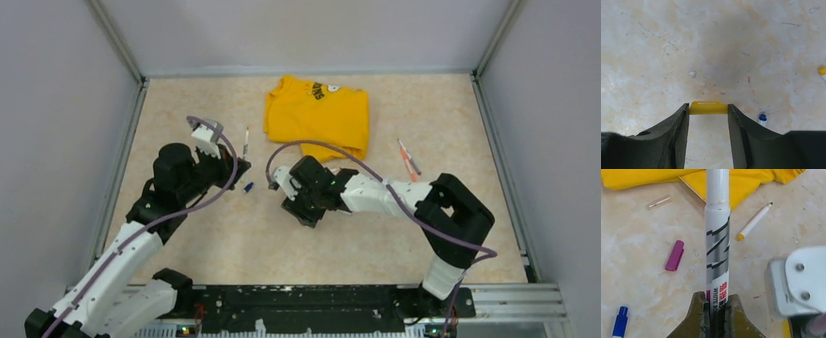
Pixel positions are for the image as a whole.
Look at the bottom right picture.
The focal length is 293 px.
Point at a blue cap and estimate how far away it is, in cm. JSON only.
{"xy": [620, 323], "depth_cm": 31.2}
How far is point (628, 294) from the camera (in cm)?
33.7
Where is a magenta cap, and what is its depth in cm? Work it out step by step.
Position in the image: (675, 256)
Edge pixels: (670, 271), (681, 240)
Size in pixels = √((681 − 670)² + (271 − 240)²) = 33 px
Physical size ≈ 4.1 cm
Distance from the camera = focal length × physical size ÷ size in pixels = 293 × 4.1 ÷ 33 = 36.4 cm
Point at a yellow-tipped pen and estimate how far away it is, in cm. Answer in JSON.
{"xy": [754, 222], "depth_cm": 41.8}
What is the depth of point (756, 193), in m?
0.442
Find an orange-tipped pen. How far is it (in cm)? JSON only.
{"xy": [717, 197], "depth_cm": 10.7}
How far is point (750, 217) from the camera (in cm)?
42.5
